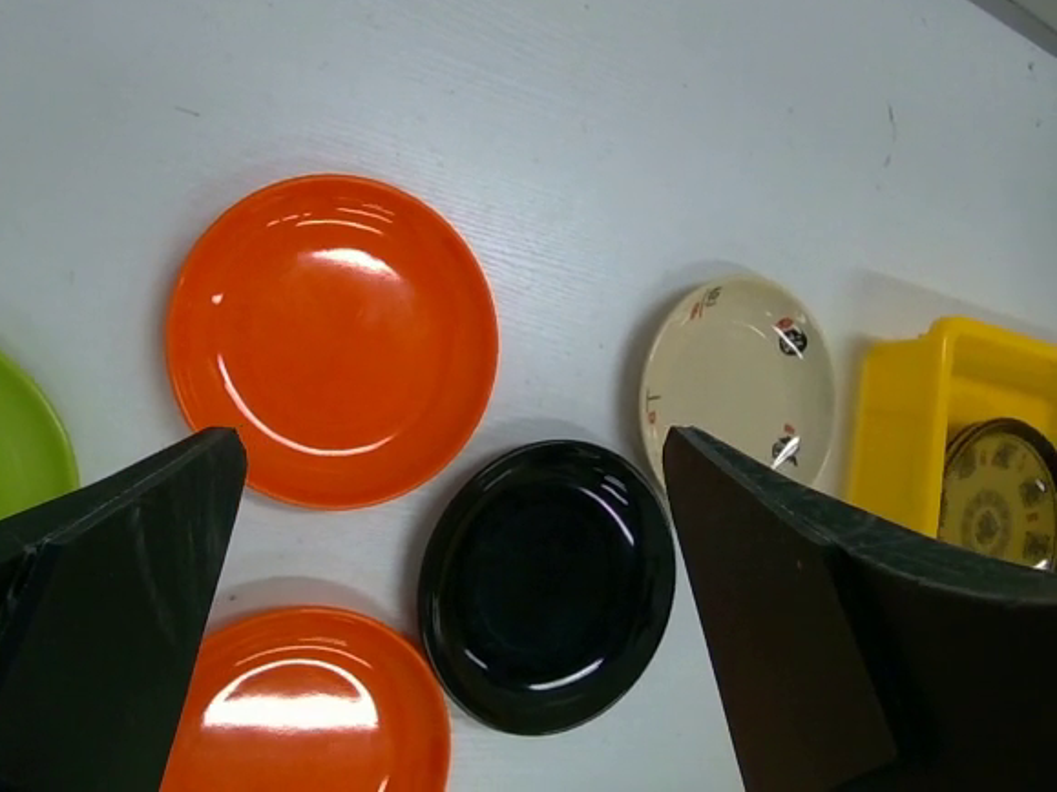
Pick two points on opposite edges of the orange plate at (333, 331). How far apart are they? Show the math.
Real size ≈ 14.9 cm
Edge pixels: (219, 221), (450, 459)
Size in the image = √((450 - 219)² + (459 - 221)²) = 332 px
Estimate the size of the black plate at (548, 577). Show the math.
Real size ≈ 14.8 cm
Edge pixels: (546, 442), (546, 732)
Size in the image = 732 - 442 = 290 px
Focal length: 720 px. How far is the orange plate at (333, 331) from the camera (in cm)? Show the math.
Distance from the camera = focal length · real size / size in the image = 720 · 14.9 / 332 = 32.3 cm
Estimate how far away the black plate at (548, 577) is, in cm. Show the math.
Distance from the camera = focal length · real size / size in the image = 720 · 14.8 / 290 = 36.7 cm
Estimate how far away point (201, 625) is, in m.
0.130
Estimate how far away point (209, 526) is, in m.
0.132
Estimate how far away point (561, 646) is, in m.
0.374
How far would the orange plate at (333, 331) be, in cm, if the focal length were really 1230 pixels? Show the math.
Distance from the camera = focal length · real size / size in the image = 1230 · 14.9 / 332 = 55.2 cm
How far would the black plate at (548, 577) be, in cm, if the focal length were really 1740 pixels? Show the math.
Distance from the camera = focal length · real size / size in the image = 1740 · 14.8 / 290 = 88.8 cm
